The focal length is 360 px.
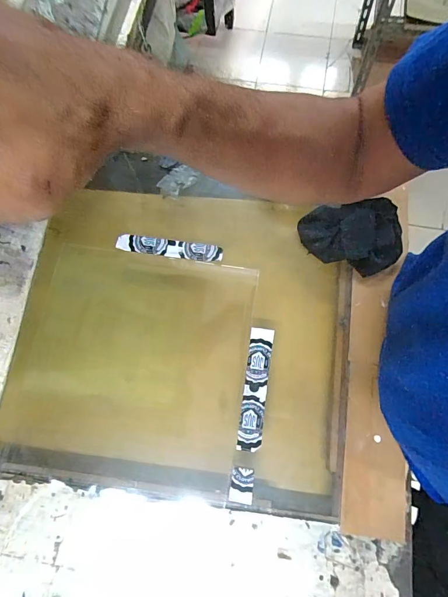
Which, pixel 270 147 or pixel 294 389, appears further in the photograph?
pixel 294 389

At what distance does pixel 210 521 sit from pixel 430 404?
0.309 metres

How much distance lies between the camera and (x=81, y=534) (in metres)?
0.441

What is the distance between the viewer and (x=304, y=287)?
558 millimetres

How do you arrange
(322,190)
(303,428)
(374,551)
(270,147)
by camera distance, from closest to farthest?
(270,147)
(322,190)
(374,551)
(303,428)

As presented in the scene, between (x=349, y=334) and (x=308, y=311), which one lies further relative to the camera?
(x=308, y=311)

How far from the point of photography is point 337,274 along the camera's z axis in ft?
1.762

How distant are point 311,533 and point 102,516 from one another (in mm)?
256

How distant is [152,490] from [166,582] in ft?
0.339

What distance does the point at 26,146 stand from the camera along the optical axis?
0.432ft

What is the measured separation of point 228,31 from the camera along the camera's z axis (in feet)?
5.309

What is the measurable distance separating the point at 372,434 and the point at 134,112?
45.5 centimetres

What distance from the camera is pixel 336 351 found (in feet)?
1.616

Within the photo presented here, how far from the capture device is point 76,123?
0.485 ft

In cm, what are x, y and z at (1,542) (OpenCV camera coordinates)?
(-27.1, 29.8, 43.9)

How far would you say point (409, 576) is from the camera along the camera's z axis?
41.5 cm

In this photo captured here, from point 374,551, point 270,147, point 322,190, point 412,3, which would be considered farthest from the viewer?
point 412,3

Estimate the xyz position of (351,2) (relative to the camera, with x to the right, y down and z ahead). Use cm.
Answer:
(58.9, -137.0, 166.4)

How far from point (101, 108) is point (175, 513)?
0.454 metres

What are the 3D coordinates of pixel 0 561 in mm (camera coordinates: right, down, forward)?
(-270, 317, 434)

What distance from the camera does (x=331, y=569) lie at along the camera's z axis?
16.58 inches

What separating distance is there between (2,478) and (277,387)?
1.241ft

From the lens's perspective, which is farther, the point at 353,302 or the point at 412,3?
the point at 412,3
